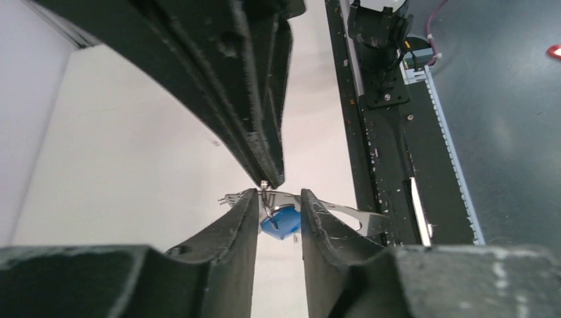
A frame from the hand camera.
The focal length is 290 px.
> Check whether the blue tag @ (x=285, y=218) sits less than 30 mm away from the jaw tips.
Yes.
